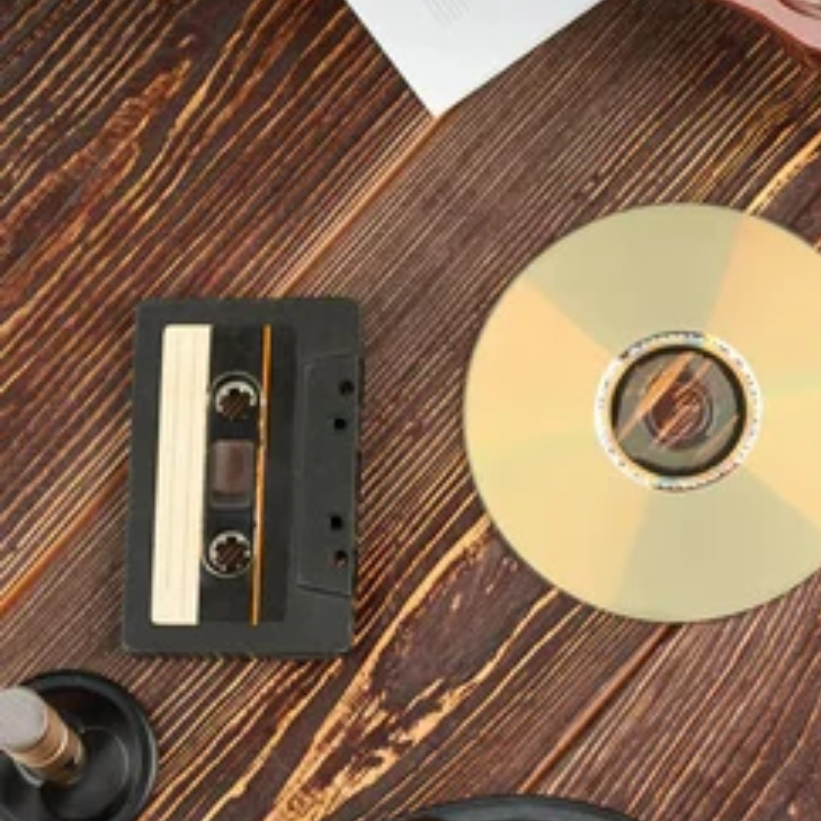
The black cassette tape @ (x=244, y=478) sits 36 inches from the camera.
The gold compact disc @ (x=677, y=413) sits 36 inches from the camera.
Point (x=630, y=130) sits 37 inches from the camera.
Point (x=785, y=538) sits 36 inches from the camera.
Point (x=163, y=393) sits 37 inches from the camera.
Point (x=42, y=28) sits 37 inches from the camera.
